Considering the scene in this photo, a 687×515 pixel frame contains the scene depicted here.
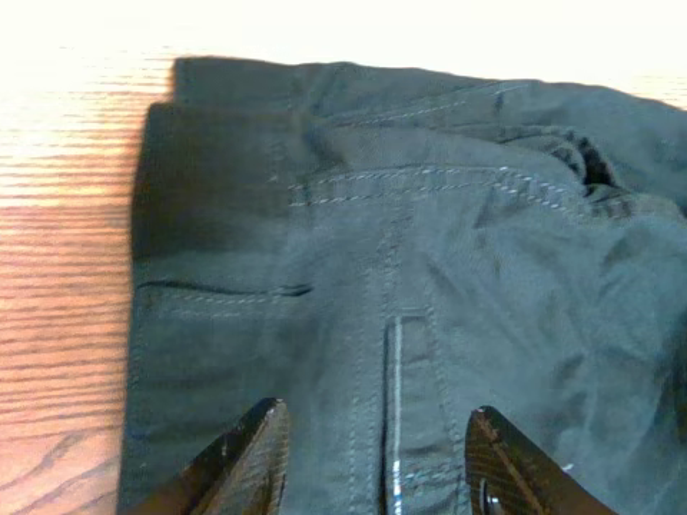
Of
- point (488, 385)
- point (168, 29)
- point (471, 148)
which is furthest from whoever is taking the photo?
point (488, 385)

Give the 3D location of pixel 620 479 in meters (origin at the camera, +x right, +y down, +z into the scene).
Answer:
(0.153, 0.123, 0.243)

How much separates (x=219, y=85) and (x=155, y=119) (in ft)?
0.092

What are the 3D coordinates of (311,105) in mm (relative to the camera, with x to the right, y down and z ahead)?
(-13, -63, 194)

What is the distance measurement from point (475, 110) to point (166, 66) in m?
0.130

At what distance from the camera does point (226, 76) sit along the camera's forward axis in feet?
0.613

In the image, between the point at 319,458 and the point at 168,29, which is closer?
the point at 168,29

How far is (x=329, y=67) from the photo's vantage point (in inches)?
7.65

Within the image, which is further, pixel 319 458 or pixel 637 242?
pixel 637 242

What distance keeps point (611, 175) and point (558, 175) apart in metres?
0.035

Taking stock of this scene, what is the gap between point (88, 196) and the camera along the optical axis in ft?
0.603

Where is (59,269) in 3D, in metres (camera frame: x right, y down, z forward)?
(-0.108, 0.005, 0.185)

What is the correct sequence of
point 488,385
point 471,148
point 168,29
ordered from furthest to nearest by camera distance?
point 488,385 > point 471,148 > point 168,29

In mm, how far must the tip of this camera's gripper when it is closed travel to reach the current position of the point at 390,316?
116

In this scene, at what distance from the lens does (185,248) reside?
0.612 feet

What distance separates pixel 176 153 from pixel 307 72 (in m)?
0.062

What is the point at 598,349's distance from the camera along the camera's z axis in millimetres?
240

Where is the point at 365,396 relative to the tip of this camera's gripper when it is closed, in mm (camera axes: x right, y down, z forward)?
(3, 29, 116)

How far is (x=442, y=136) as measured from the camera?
200 millimetres

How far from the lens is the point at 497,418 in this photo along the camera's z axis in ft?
0.264

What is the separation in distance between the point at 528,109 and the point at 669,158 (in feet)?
0.298

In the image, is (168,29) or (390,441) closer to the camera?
(168,29)

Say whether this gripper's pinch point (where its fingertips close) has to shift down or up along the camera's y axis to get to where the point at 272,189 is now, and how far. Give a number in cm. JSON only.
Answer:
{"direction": "up", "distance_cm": 6.1}

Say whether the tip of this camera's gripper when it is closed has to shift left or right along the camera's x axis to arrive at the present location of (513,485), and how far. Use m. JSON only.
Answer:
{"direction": "right", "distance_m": 0.017}

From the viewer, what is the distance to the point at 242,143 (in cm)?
18.6

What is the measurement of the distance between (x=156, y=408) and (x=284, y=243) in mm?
85

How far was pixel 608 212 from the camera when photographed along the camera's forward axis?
0.726 feet
